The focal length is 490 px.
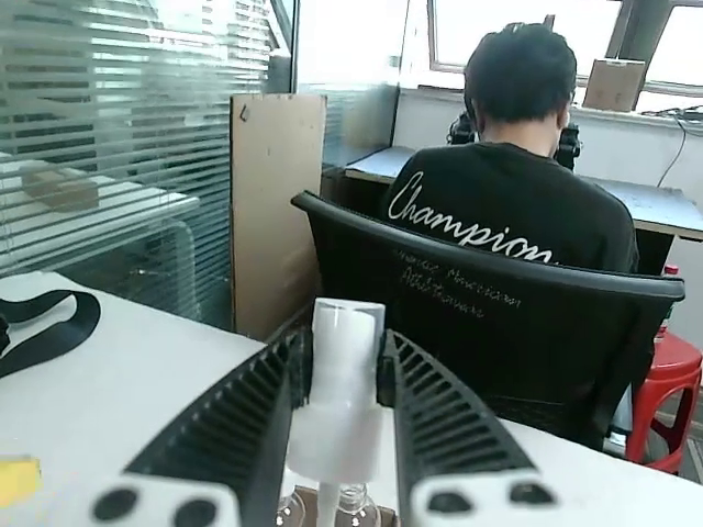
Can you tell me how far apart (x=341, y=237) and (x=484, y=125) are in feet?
1.566

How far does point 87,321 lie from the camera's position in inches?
26.46

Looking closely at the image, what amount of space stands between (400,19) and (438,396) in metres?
2.511

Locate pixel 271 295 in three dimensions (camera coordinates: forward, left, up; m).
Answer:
(1.675, 0.302, -0.109)

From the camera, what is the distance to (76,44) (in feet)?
2.924

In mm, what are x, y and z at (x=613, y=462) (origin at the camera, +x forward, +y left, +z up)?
(534, -272, -214)

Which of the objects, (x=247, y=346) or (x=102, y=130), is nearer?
(x=247, y=346)

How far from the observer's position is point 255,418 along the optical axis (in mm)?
99

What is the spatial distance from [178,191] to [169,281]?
23.2 centimetres

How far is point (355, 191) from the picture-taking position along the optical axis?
214.0cm

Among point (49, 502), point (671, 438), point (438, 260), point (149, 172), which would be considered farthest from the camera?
point (671, 438)

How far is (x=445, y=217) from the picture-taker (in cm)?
89.2

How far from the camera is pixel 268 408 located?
0.336ft

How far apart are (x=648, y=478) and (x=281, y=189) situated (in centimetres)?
129.1

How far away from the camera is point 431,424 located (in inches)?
3.84

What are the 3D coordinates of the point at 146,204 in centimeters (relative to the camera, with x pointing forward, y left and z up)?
(112.9, 48.7, 13.4)

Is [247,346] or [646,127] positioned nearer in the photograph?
[247,346]

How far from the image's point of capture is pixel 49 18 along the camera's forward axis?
835 millimetres

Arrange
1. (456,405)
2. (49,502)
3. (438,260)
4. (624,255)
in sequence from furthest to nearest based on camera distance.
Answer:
1. (624,255)
2. (438,260)
3. (49,502)
4. (456,405)

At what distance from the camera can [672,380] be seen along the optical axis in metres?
1.505

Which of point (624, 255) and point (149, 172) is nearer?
point (624, 255)

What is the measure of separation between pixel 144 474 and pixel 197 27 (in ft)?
4.152

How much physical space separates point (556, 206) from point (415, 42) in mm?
2094
